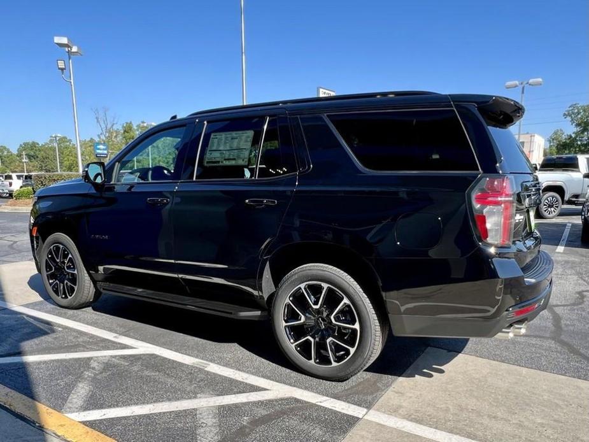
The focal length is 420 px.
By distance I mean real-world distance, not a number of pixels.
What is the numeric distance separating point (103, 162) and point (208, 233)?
5.43 feet

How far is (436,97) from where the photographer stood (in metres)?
2.77

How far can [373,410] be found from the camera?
2.70m

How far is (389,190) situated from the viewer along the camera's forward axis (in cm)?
273

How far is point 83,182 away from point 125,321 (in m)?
1.54

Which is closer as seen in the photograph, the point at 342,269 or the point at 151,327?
the point at 342,269

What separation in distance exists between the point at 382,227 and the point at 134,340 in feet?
8.47

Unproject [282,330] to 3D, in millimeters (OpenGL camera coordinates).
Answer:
(-92, -834, -3203)

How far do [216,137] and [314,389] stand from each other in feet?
7.14

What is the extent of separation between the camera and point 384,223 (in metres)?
2.73

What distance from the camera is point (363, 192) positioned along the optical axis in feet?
9.22

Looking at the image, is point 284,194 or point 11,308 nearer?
point 284,194

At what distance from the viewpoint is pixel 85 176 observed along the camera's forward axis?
424cm

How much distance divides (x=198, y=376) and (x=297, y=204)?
4.89 ft

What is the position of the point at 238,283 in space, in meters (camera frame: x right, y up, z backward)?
(-0.45, -0.50, -3.38)

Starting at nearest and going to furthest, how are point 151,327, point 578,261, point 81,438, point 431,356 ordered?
point 81,438 → point 431,356 → point 151,327 → point 578,261

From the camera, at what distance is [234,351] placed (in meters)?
3.65

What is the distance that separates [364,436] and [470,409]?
0.77 m

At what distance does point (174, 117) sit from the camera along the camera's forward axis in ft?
13.8

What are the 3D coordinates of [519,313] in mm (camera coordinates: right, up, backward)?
(1396, -575, -2619)

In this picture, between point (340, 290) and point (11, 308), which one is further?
point (11, 308)

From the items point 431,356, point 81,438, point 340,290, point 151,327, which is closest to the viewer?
point 81,438

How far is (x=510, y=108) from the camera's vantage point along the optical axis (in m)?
2.90
